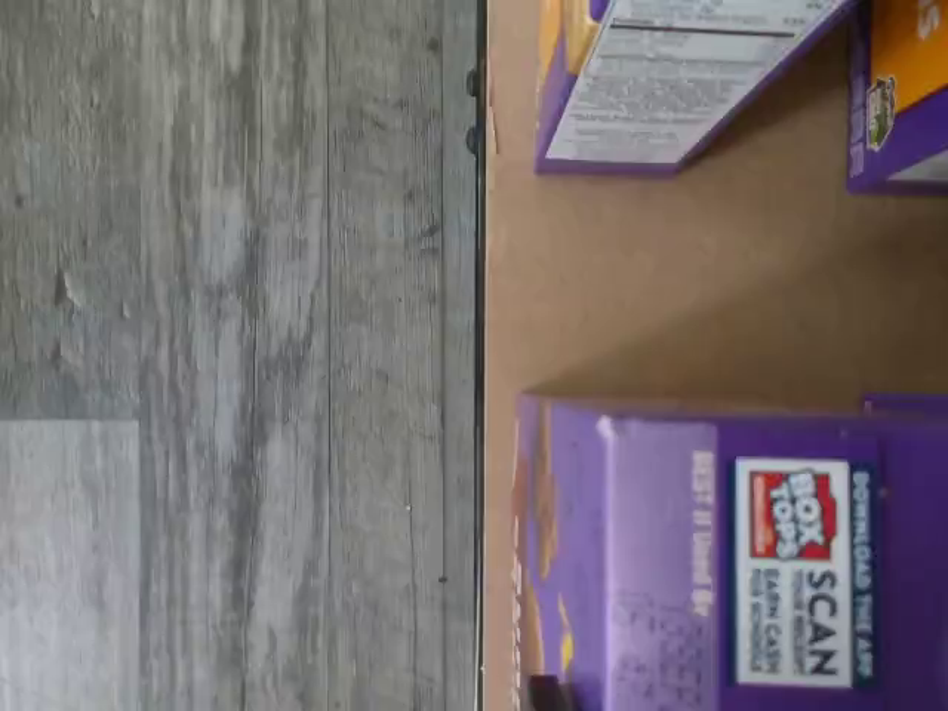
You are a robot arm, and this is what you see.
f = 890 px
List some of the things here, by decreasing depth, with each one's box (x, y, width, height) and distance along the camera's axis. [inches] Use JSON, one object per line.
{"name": "purple cardboard box", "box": [849, 0, 99, 193], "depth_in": 10.4}
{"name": "purple cardboard box", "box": [535, 0, 320, 175], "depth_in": 8.2}

